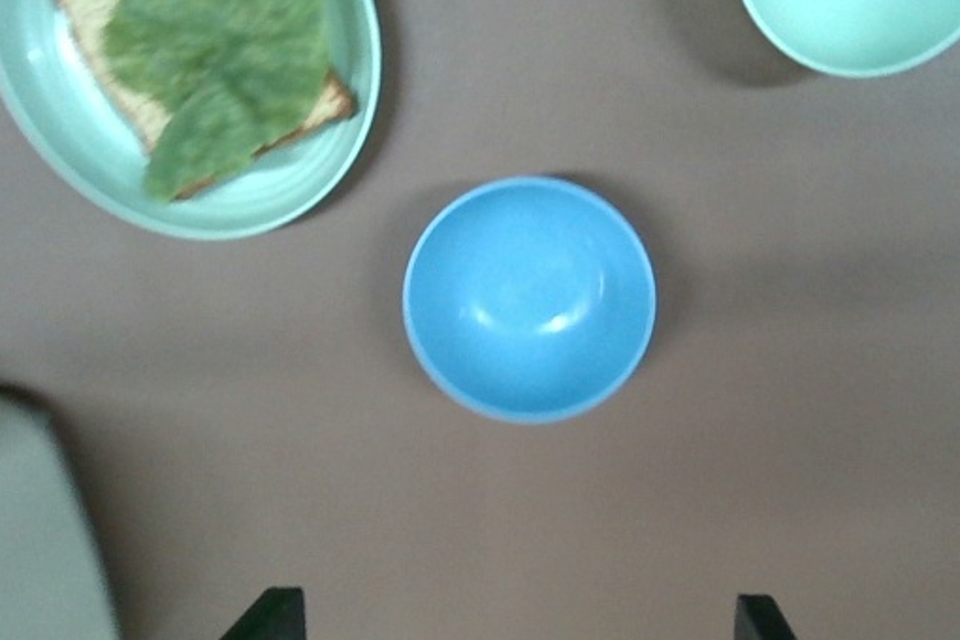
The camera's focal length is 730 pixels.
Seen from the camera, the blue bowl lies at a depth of 43.5 cm.
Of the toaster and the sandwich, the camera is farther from the toaster.
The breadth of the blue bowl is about 13.7 cm.
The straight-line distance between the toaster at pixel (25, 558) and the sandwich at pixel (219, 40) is 31.8 cm.
